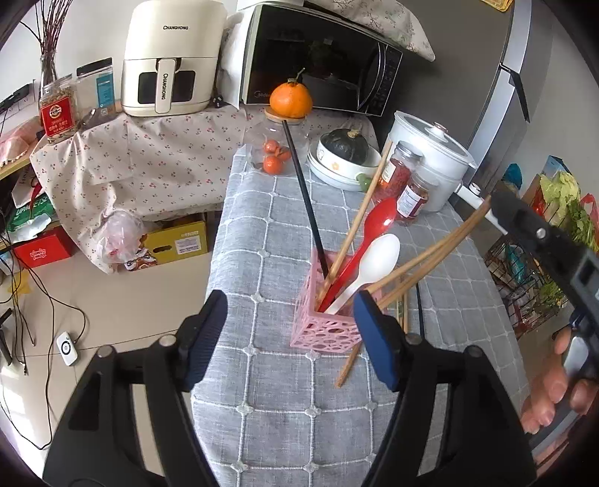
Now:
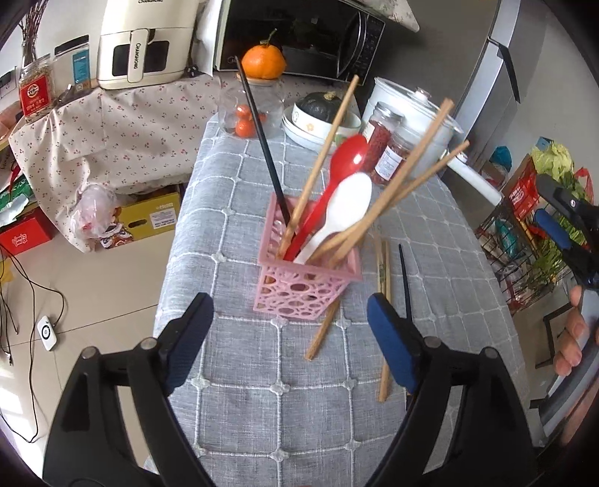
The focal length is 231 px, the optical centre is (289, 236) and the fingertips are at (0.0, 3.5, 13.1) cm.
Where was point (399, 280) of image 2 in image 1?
[415, 314]
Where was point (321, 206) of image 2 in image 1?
[355, 261]
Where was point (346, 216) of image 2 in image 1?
[376, 270]
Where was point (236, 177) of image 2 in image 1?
[268, 217]
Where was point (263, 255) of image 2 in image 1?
[311, 310]
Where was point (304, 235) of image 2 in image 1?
[339, 285]
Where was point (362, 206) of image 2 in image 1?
[391, 263]
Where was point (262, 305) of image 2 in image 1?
[300, 342]
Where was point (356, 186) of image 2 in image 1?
[387, 245]
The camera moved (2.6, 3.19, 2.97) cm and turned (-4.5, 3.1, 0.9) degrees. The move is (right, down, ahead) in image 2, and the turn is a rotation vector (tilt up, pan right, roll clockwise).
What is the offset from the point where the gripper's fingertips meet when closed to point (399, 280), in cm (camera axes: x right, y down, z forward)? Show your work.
In image 1: (415, 314)
Lens distortion: too large to triangulate
Depth by eye: about 29.4 cm
Right of the camera: about 15.5 cm
Down from the camera: about 6.2 cm
From the fingertips = (right, down, depth) - fingertips = (15.5, 6.2, 29.4) - (0.0, 3.5, 13.1) = (15.5, 2.7, 16.3) cm
Would the fingertips close on that exact spot? no
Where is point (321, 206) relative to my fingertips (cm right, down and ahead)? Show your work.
In image 1: (355, 261)
Lens distortion: small
Corrected for the turn = (355, 261) rotated by (4.5, -3.1, -0.9) degrees = (342, 242)
Parallax in y = 242 - 206 = 36 px
Pixels from centre = 242 - 236 = 6 px
Depth = (focal length * move down - pixels from centre * move ahead) / parallax = (231 * 3.19 - 6 * 2.97) / 36 = (736.89 - 17.82) / 36 = 719.07 / 36 = 20.0 cm
Right of the camera = (x - centre x) * depth / focal length = (321 - 289) * 20.0 / 231 = 2.8 cm
Down from the camera = (y - centre y) * depth / focal length = (206 - 236) * 20.0 / 231 = -2.6 cm
From the fingertips = (right, down, depth) - fingertips = (2.8, -2.6, 20.0) - (0.0, 3.5, 13.1) = (2.8, -6.1, 6.9) cm
Would the fingertips close on that exact spot? no
